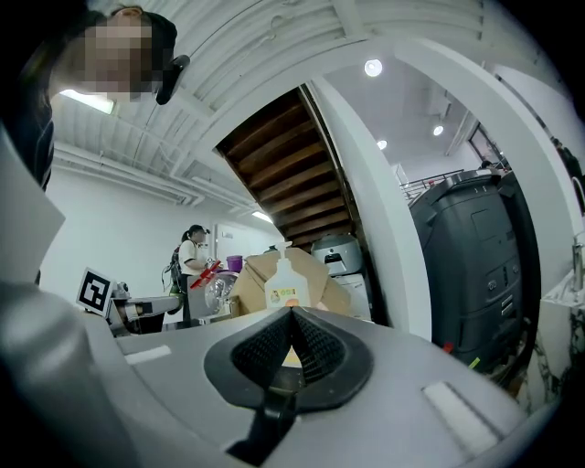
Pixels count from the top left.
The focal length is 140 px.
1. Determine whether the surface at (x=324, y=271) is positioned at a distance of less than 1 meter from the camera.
Yes
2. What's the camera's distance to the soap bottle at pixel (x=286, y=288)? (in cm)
Roughly 30.2 centimeters
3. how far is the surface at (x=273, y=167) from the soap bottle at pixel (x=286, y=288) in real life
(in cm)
Roughly 186.0 centimeters
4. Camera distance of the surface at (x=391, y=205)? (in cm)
Roughly 49.3 centimeters
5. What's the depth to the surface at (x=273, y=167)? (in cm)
Roughly 180.5 centimeters
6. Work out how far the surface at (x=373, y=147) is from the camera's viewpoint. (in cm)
Roughly 55.7 centimeters
